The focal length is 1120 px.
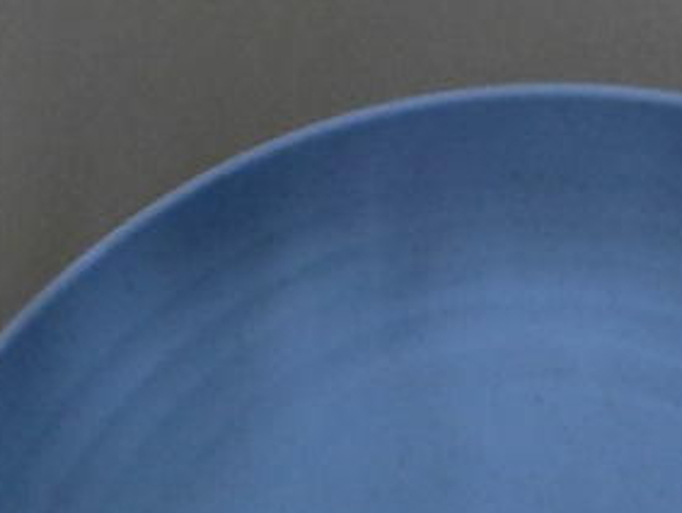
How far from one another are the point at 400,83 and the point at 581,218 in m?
0.05

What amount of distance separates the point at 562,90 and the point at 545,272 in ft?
0.11

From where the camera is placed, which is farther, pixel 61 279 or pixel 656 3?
pixel 656 3

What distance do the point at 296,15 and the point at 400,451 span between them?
9.6 cm

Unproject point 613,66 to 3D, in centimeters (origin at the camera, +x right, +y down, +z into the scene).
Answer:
(5.4, -3.8, 21.7)

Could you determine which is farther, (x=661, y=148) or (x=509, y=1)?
(x=509, y=1)

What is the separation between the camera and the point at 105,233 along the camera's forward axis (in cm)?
22.9

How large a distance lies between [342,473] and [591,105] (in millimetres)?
77

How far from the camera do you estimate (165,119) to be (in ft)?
0.77

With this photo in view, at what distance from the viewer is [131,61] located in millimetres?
243

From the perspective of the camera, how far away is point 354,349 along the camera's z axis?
202 mm

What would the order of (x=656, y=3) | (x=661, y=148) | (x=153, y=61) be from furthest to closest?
(x=153, y=61) → (x=656, y=3) → (x=661, y=148)

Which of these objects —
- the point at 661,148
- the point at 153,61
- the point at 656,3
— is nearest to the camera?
the point at 661,148

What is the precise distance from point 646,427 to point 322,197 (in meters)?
0.07

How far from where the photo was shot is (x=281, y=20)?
238 millimetres

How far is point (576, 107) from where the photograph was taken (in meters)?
0.18

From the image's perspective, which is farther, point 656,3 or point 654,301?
point 656,3

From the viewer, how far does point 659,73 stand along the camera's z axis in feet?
0.70

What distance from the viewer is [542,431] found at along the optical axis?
0.632 ft

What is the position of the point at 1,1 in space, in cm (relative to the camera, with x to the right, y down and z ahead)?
(-7.7, -5.8, 25.6)

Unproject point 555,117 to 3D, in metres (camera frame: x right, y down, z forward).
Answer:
(0.036, -0.023, 0.185)

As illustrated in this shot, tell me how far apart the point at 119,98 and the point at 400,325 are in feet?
0.27

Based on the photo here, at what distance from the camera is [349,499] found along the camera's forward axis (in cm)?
19.6
